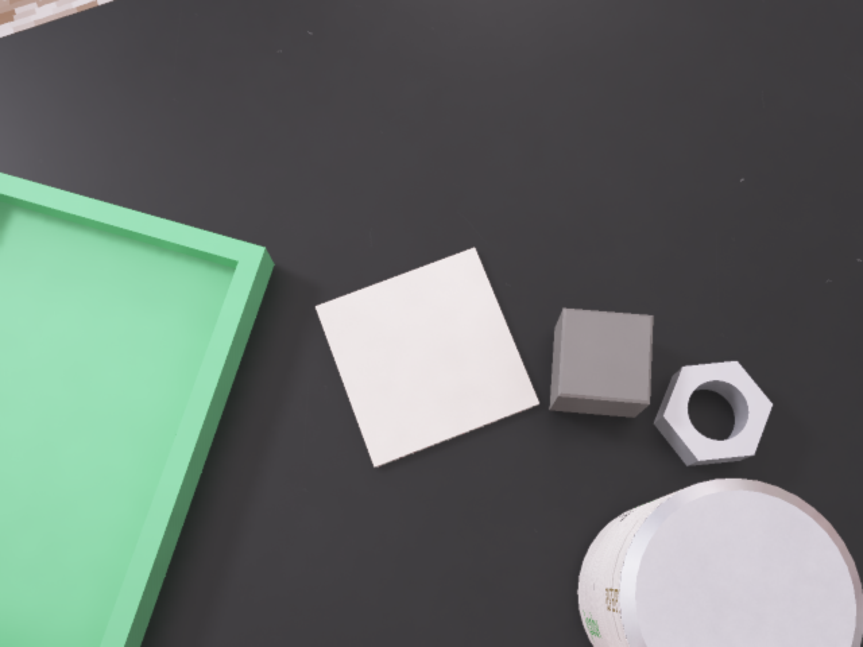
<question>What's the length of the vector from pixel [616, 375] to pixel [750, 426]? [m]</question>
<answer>0.060 m.</answer>
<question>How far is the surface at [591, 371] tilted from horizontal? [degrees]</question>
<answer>0°.</answer>
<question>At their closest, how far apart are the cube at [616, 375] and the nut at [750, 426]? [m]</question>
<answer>0.008 m.</answer>
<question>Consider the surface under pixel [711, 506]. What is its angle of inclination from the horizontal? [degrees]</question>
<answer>0°.</answer>
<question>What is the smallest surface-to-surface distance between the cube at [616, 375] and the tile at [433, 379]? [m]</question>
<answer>0.005 m.</answer>
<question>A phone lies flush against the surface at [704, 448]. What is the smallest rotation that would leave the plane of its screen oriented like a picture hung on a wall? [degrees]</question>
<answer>90°.</answer>
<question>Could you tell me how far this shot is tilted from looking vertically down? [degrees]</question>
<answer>14°.</answer>
